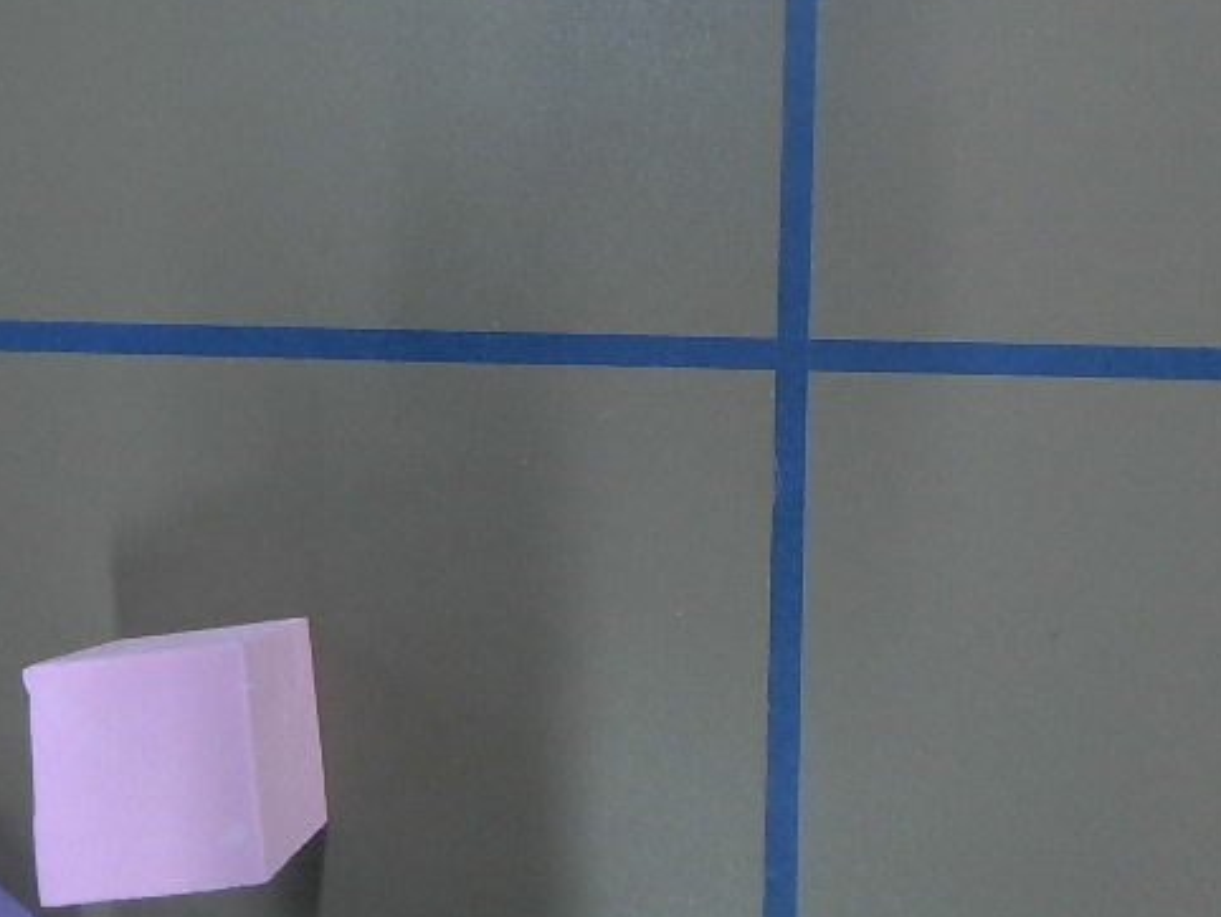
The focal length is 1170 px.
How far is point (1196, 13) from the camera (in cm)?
36.7
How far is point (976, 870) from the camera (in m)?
0.356
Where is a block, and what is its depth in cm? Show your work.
Location: (173, 740)
Opposite edges: (35, 777), (319, 747)
Apparent size = sqrt((319 - 35)^2 + (777 - 747)^2) = 286 px
Physical size: about 8.0 cm
Depth = focal length * physical size / apparent size = 1170 * 8.0 / 286 = 32.7 cm
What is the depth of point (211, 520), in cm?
37.1
